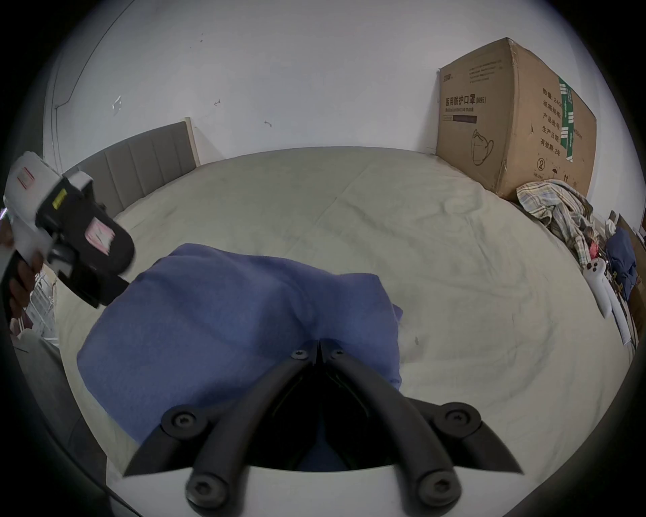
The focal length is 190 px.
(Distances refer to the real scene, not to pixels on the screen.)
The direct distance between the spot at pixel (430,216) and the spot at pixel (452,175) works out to 0.365 m.
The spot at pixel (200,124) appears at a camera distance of 0.889 m.
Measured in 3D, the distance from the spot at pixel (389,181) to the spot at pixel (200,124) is 1.313 m.
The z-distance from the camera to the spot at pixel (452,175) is 0.459 m.
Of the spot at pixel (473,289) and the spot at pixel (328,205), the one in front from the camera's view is the spot at pixel (473,289).
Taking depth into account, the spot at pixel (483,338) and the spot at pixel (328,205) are 0.259 m apart.
